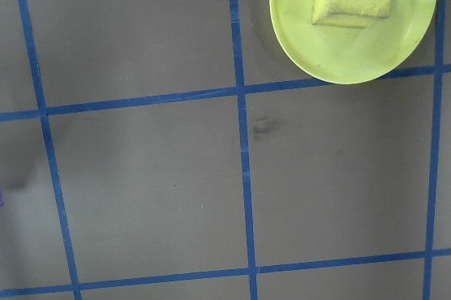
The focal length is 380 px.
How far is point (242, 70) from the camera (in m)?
0.450
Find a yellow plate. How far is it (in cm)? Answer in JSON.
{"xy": [354, 48], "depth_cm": 43.8}
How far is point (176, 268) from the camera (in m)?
0.517
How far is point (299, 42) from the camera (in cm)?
43.7
